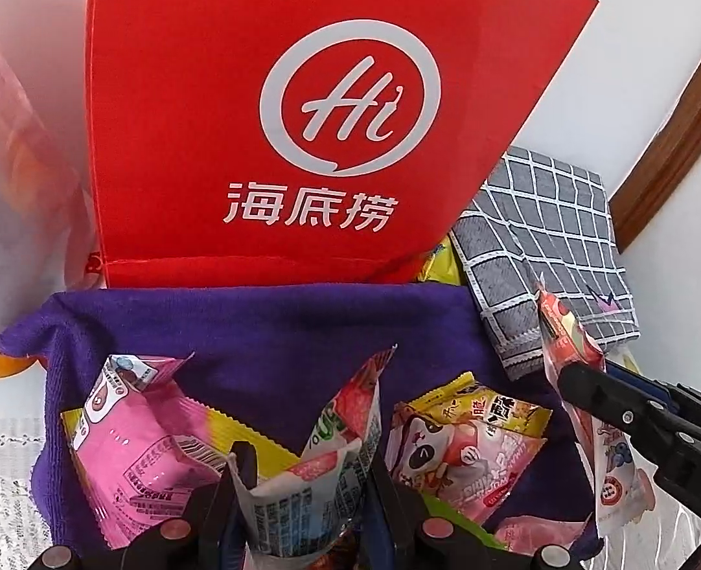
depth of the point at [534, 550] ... 167 millimeters
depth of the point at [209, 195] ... 182 millimeters
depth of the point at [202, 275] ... 219 millimeters
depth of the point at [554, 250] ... 377 millimeters
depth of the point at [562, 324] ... 166 millimeters
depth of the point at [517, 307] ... 282 millimeters
